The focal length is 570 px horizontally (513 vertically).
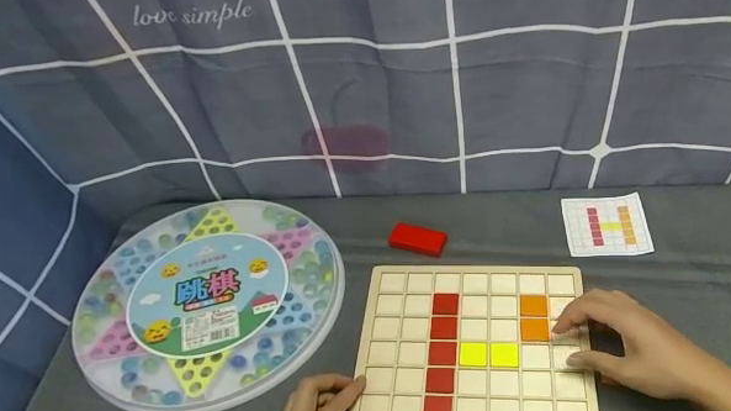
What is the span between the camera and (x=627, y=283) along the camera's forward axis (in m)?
0.56

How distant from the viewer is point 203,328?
597mm

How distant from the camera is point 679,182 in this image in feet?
2.09

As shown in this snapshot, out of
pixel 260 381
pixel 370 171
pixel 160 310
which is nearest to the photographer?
pixel 260 381

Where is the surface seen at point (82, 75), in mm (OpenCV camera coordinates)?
(-274, -141, 605)

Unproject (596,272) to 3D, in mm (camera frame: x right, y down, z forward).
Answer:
(244, 78, 574)

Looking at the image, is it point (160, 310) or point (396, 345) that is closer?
point (396, 345)

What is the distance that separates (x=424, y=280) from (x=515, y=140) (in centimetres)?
19.7

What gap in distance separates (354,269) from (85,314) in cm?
28.9

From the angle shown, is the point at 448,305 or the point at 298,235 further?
the point at 298,235

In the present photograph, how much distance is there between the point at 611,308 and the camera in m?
0.47

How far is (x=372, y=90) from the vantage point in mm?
582

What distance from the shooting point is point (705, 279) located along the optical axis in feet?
1.79

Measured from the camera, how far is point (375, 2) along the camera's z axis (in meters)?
0.49

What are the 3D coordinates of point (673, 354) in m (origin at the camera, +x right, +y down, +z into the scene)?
(0.240, 0.129, 0.414)

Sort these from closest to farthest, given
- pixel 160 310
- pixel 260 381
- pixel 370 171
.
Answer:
pixel 260 381 → pixel 160 310 → pixel 370 171

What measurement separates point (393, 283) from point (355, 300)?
0.04 meters

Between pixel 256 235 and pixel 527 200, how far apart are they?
0.32m

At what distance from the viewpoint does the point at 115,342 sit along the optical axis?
0.61 meters

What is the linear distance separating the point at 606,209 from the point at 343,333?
13.12 inches

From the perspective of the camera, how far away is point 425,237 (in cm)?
63.8

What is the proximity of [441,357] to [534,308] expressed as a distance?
109mm
